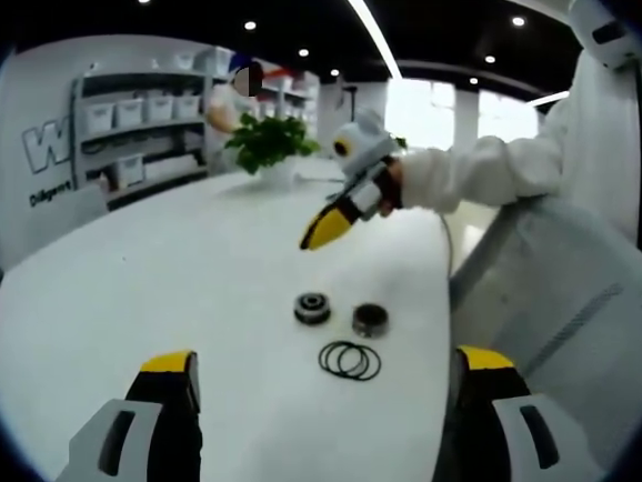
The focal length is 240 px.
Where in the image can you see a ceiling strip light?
(367, 19)

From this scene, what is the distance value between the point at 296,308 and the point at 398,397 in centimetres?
14.8

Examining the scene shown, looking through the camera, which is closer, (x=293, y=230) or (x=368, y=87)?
(x=293, y=230)

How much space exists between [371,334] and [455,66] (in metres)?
5.063

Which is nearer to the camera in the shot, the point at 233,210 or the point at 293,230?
the point at 293,230

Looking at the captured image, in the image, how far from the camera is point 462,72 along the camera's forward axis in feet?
10.634

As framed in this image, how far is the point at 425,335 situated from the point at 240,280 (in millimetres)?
266

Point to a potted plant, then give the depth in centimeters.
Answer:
(271, 140), 77.8 centimeters

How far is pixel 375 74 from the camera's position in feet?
14.030

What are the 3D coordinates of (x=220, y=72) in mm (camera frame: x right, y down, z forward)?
(-1155, -1933, 2028)

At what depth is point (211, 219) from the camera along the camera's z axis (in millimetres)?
581

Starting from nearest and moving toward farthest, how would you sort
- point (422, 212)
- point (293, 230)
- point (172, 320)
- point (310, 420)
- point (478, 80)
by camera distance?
point (310, 420) < point (172, 320) < point (293, 230) < point (422, 212) < point (478, 80)

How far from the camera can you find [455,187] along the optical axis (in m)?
0.270

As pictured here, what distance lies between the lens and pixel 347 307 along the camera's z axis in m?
0.288

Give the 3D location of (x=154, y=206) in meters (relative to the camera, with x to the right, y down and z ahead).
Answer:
(-0.635, -0.136, 0.737)

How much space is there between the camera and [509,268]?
9.55 inches

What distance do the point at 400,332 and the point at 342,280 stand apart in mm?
123

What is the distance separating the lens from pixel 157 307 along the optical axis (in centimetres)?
26.4

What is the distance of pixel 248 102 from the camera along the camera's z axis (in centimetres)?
139.5
